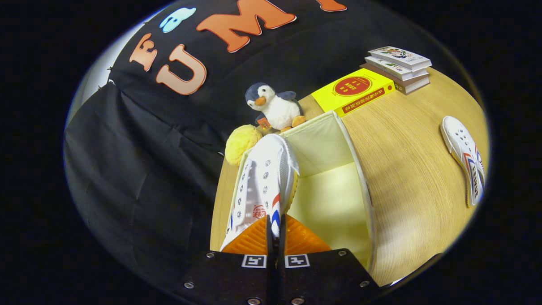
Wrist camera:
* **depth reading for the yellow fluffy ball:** 50 centimetres.
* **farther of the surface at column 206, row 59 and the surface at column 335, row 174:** The surface at column 206, row 59.
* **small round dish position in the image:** Not in the image.
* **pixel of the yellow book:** column 354, row 92
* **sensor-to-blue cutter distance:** Not found.
